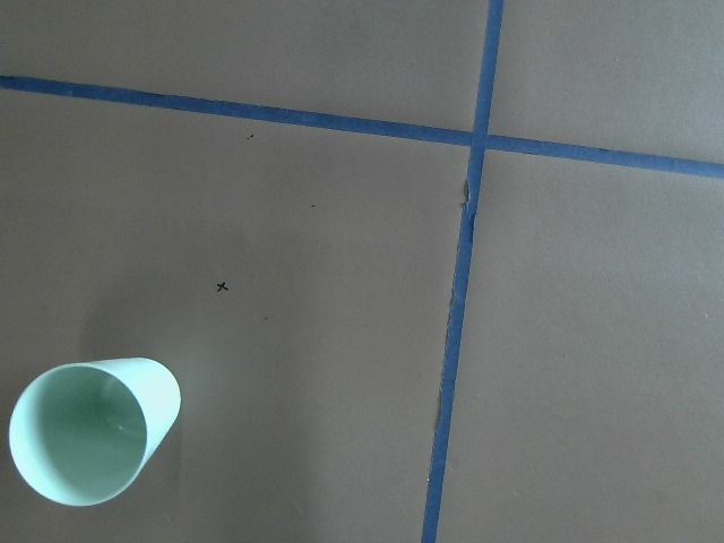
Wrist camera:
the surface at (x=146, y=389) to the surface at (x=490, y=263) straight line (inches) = 9.3
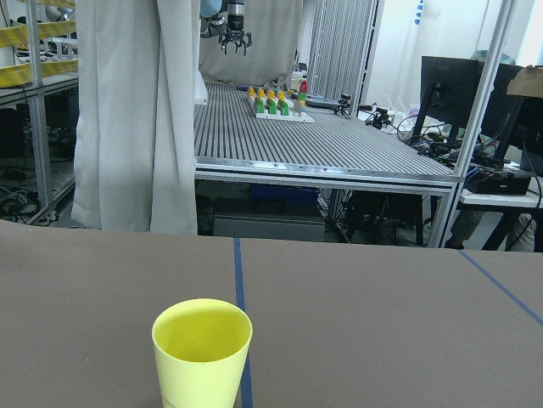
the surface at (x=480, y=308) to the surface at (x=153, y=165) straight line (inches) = 34.7
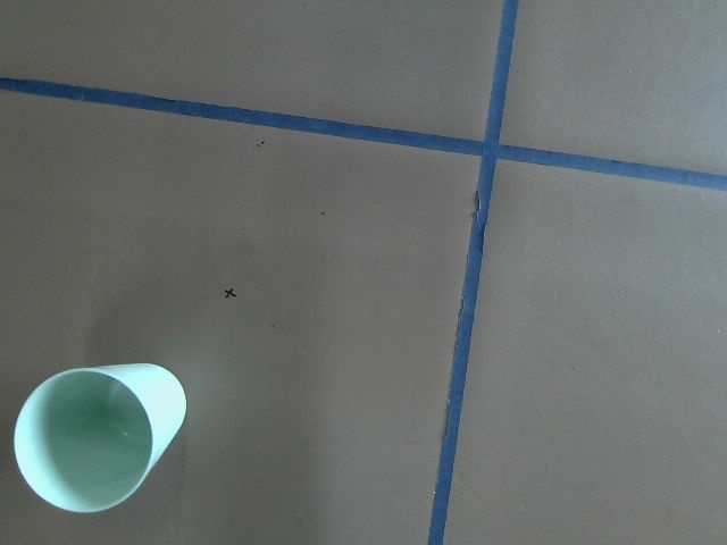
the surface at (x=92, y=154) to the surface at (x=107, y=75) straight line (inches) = 2.2
